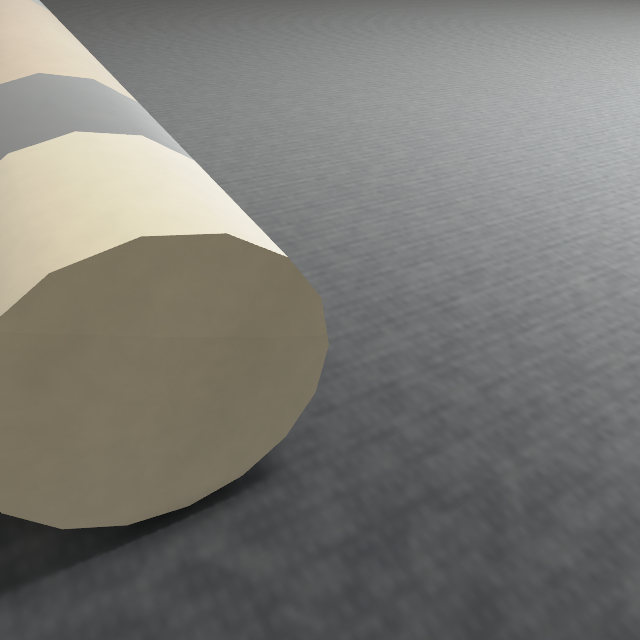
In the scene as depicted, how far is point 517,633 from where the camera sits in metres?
0.503

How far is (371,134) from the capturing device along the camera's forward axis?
60.31 inches

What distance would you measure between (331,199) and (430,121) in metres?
0.643

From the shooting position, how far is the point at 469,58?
2332 millimetres

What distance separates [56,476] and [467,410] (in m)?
0.494

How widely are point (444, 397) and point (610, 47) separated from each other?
2.719 metres

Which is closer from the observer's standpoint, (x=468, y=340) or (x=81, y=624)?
(x=81, y=624)

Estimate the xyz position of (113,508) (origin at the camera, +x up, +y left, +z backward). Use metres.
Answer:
(-0.177, 0.194, -0.510)

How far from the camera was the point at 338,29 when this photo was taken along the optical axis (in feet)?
8.814

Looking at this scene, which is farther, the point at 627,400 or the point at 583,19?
the point at 583,19

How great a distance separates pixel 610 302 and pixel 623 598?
54.2 centimetres

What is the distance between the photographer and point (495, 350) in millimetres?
820

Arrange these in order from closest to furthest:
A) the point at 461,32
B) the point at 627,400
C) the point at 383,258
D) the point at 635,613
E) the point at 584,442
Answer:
the point at 635,613 < the point at 584,442 < the point at 627,400 < the point at 383,258 < the point at 461,32

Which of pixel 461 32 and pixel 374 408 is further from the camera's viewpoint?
pixel 461 32

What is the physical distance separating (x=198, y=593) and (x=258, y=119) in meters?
1.363

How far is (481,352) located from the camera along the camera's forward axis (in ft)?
2.672

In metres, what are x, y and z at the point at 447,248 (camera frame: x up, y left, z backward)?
(0.138, -0.247, -1.052)

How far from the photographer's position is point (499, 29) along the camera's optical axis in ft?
9.517

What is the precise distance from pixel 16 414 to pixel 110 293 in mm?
117

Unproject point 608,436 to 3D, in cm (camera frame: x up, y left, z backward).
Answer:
(-14.9, -37.0, -69.7)

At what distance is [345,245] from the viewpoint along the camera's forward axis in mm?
1042

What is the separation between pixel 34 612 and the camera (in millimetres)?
497

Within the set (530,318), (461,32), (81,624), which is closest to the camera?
(81,624)
